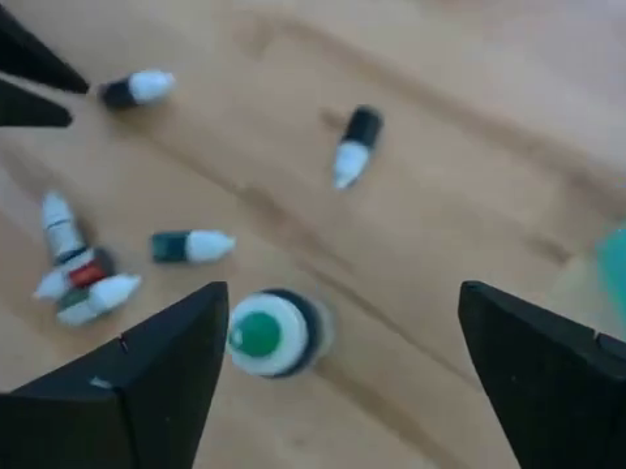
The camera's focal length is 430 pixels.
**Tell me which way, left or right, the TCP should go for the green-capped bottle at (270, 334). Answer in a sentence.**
Aligning the TCP with the green-capped bottle at (270, 334) requires a shift to the left.

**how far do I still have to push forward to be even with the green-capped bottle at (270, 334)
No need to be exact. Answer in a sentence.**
Looking down the gripper's axis, the fingertips are behind the green-capped bottle at (270, 334) by 2 cm.

